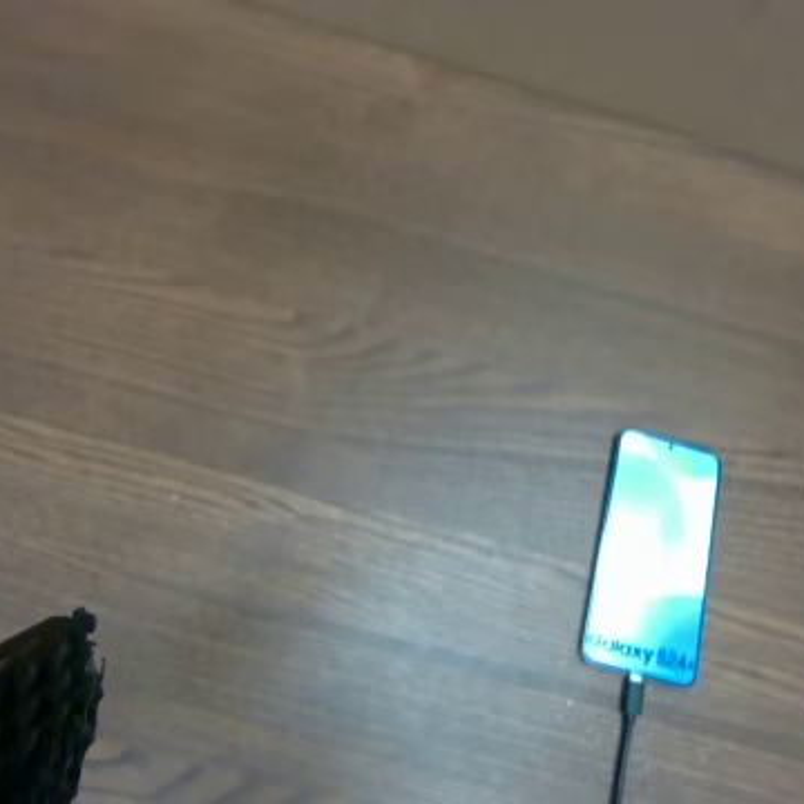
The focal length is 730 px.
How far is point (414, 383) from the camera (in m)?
0.500
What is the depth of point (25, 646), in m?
0.081
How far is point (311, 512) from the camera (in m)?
0.459
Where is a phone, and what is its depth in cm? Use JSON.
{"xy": [644, 626], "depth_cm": 46.0}
